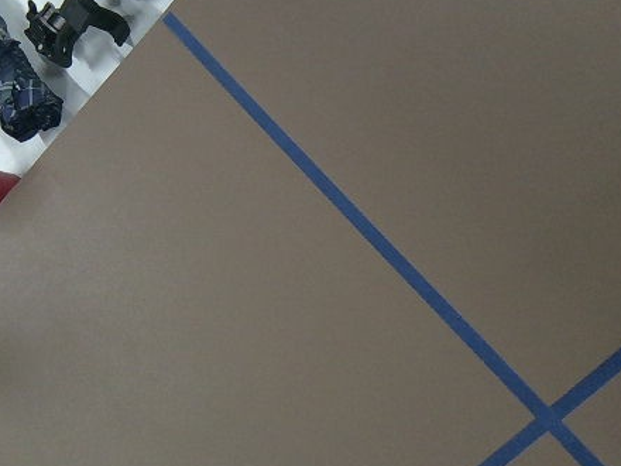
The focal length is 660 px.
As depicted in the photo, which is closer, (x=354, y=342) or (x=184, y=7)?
(x=354, y=342)

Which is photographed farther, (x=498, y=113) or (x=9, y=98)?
(x=9, y=98)

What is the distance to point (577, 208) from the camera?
1.355 feet

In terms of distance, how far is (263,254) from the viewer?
1.539 feet

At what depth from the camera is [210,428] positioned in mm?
469

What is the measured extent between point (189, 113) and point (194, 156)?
33mm

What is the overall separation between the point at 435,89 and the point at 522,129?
62 mm

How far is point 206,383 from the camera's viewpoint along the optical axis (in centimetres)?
47.3

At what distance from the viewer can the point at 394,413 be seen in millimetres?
433

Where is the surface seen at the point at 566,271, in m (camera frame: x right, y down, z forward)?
(0.158, 0.024, 0.411)

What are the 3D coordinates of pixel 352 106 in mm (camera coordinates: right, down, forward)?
(29, -88, 460)

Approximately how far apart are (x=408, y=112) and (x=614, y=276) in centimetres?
16.5

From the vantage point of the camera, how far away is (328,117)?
1.524ft

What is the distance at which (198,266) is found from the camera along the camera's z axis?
0.483 metres

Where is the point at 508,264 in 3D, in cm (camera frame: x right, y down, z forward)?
(12.5, 2.0, 42.1)

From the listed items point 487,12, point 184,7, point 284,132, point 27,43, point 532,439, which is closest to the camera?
point 532,439

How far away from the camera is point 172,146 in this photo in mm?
498

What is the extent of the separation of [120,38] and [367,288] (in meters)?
0.358

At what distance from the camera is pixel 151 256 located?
495mm

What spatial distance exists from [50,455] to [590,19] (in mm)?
497

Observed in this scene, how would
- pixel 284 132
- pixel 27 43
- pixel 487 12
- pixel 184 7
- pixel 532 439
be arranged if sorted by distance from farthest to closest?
pixel 27 43
pixel 184 7
pixel 284 132
pixel 487 12
pixel 532 439

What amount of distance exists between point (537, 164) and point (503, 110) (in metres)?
0.041

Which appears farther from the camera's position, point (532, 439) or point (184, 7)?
point (184, 7)
